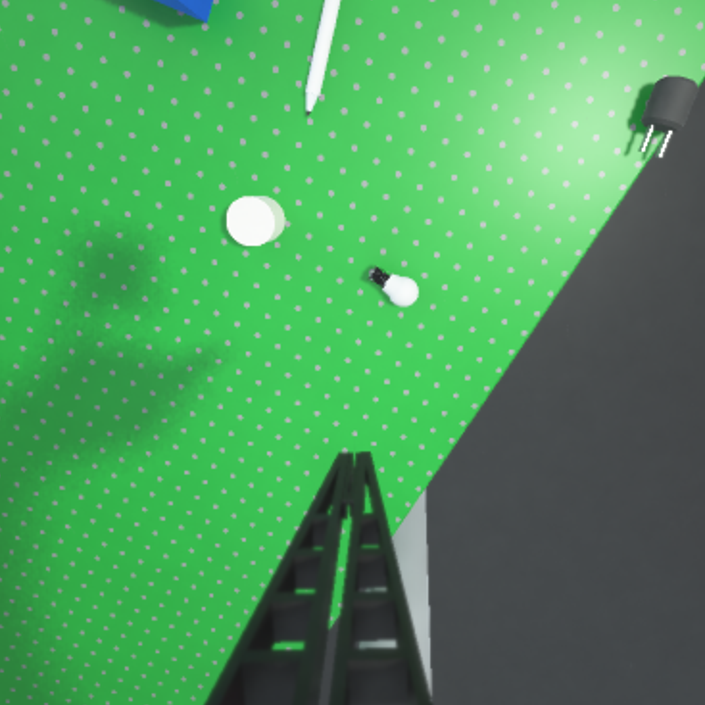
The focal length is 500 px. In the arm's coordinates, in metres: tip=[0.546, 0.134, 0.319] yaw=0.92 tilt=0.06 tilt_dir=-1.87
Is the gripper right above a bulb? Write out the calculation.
Bulb: at (396, 287)
Going straight down, the gripper lands at: (393, 286)
Offset right in the image ≈ 0.003 m
Offset up in the image ≈ 0.000 m
Image right, in the arm's axes = (cos(yaw), sin(yaw)) = (cos(0.92), sin(0.92)) = (0.606, 0.796)
Image up, in the arm's axes = (-sin(yaw), cos(yaw)) = (-0.796, 0.606)
Move = offset right * image right + offset up * image up = 0.003 * (0.606, 0.796) + 0.000 * (-0.796, 0.606) = (0.002, 0.002) m
New position = tip + move = (0.546, 0.134) + (0.002, 0.002) = (0.548, 0.136) m
Distance to move = sqrt(0.002^2 + 0.002^2) = 0.003 m
Lined up (within 0.02 m)? 0.003 < 0.02, so yes
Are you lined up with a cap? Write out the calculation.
Cap: at (254, 219)
Going straight down, the gripper lands at: (393, 286)
Offset right in the image ≈ -0.098 m
Offset up in the image ≈ 0.050 m
Image right, in the arm's axes = (cos(yaw), sin(yaw)) = (cos(0.92), sin(0.92)) = (0.606, 0.796)
Image up, in the arm's axes = (-sin(yaw), cos(yaw)) = (-0.796, 0.606)
Move = offset right * image right + offset up * image up = -0.098 * (0.606, 0.796) + 0.050 * (-0.796, 0.606) = (-0.099, -0.048) m
New position = tip + move = (0.546, 0.134) + (-0.099, -0.048) = (0.447, 0.086) m
Distance to move = sqrt((-0.099)^2 + (-0.048)^2) = 0.110 m
Lined up (within 0.02 m)? 0.110 >= 0.02, so no
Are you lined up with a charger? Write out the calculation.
Charger: at (667, 108)
Going straight down, the gripper lands at: (393, 286)
Offset right in the image ≈ 0.181 m
Offset up in the image ≈ 0.120 m
Image right, in the arm's axes = (cos(yaw), sin(yaw)) = (cos(0.92), sin(0.92)) = (0.606, 0.796)
Image up, in the arm's axes = (-sin(yaw), cos(yaw)) = (-0.796, 0.606)
Move = offset right * image right + offset up * image up = 0.181 * (0.606, 0.796) + 0.120 * (-0.796, 0.606) = (0.014, 0.217) m
New position = tip + move = (0.546, 0.134) + (0.014, 0.217) = (0.560, 0.351) m
Distance to move = sqrt(0.014^2 + 0.217^2) = 0.217 m
Lined up (within 0.02 m)? 0.217 >= 0.02, so no
